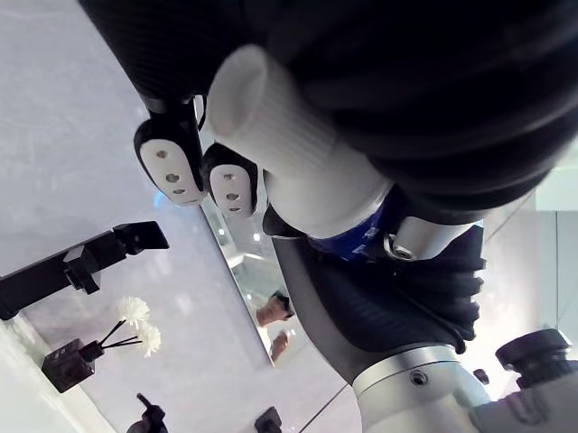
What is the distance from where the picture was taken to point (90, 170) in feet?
1.244

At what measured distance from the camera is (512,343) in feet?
0.453

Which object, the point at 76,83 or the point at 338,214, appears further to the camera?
the point at 76,83

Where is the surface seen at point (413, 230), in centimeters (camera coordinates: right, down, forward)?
(4.2, 0.2, 9.9)

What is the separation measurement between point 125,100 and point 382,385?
0.472m

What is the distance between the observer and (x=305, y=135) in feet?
0.211

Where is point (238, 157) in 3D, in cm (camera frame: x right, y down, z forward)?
(-2.0, -2.4, 9.5)

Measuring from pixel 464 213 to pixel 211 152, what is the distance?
82 mm

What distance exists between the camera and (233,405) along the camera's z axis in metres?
0.530

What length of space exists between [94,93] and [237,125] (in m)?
0.442

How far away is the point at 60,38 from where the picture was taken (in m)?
0.351

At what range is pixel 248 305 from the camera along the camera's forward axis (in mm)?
539

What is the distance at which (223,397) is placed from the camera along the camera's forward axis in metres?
0.517

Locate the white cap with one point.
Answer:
[271, 113]

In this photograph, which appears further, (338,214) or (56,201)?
(56,201)

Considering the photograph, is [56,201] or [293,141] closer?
[293,141]

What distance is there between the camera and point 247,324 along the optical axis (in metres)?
0.539

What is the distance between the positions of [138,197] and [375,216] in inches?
16.29
